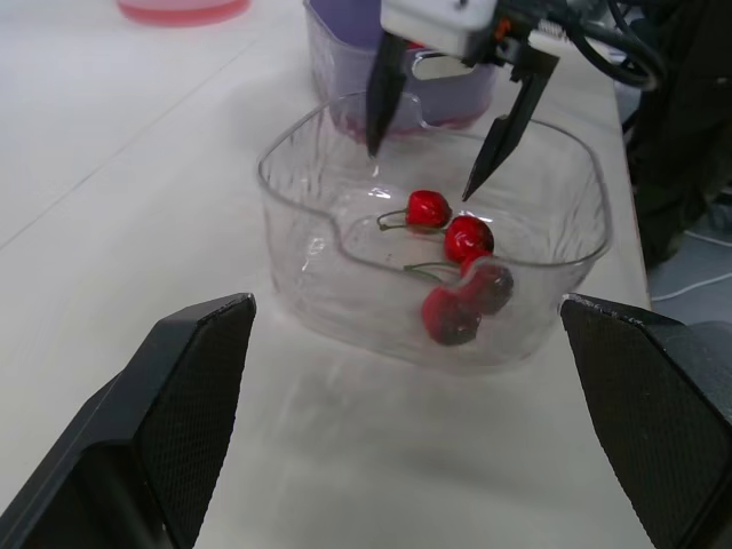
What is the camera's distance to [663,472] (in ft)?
0.22

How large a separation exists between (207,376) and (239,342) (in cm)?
1.7

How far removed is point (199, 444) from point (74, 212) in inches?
11.84

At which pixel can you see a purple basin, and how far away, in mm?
(333,57), 332 mm

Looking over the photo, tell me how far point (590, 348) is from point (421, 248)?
0.20m

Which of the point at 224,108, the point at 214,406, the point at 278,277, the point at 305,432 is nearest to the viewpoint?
the point at 214,406

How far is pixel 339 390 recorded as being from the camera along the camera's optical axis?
221 millimetres

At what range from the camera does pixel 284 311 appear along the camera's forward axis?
25.1 centimetres

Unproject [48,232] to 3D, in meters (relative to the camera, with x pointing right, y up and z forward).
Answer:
(-0.208, 0.030, 0.289)

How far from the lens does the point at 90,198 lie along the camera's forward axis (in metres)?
0.31

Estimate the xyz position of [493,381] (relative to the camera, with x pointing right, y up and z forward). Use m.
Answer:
(0.062, -0.052, 0.228)

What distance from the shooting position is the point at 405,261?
28.5 centimetres

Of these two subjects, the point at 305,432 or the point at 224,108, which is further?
the point at 224,108

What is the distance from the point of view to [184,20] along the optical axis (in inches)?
20.83

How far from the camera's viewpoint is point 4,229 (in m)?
0.29

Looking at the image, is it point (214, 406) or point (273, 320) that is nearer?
point (214, 406)

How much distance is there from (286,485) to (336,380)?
2.15 inches

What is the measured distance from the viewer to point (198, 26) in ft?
1.77
